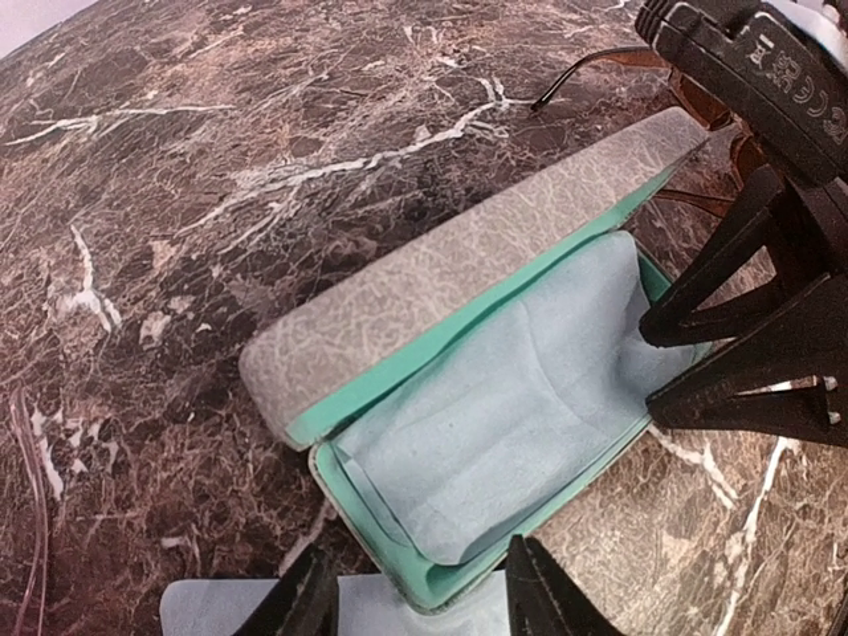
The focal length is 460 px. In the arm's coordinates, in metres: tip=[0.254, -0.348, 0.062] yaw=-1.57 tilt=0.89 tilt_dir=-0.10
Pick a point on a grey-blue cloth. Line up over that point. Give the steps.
Grey-blue cloth: pixel (510, 414)
Spot straight below the gripper: (407, 552)
Offset right in the image: about 0.037 m
Offset up in the image: about 0.046 m
Image right, in the arm's axes = (cos(yaw), sin(yaw)) = (cos(-1.57), sin(-1.57)) = (0.001, -1.000)
Image up, in the arm's axes = (-sin(yaw), cos(yaw)) = (1.000, 0.001)
Move = offset right * image right + offset up * image up = 0.037 * (0.001, -1.000) + 0.046 * (1.000, 0.001) = (0.046, -0.037) m
New position = tip + move = (0.254, -0.348) + (0.046, -0.037) = (0.300, -0.385) m
Distance to move = sqrt(0.046^2 + (-0.037)^2) = 0.059 m
Lined up before the move (within 0.02 m)? 0.059 >= 0.02, so no
